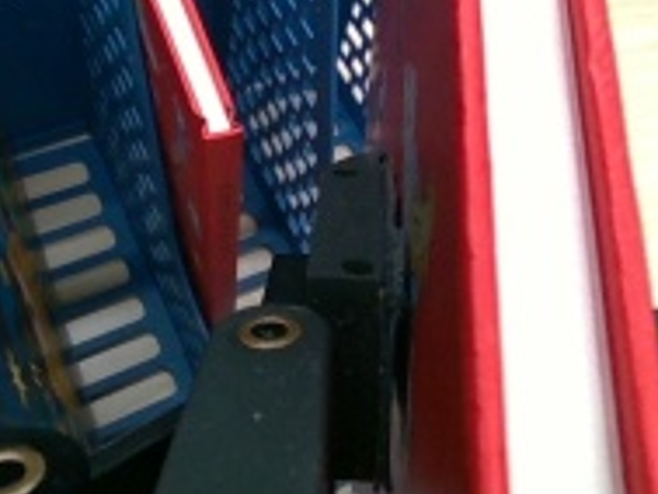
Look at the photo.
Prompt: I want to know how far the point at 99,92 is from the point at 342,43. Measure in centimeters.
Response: 17.1 centimeters

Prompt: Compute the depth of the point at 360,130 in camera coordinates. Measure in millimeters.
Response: 514 millimeters

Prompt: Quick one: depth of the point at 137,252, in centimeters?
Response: 45.7 centimeters

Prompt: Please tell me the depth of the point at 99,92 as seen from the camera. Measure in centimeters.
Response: 39.6 centimeters

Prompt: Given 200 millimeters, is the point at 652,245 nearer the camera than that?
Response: No

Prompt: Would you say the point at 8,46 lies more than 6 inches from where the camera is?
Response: Yes

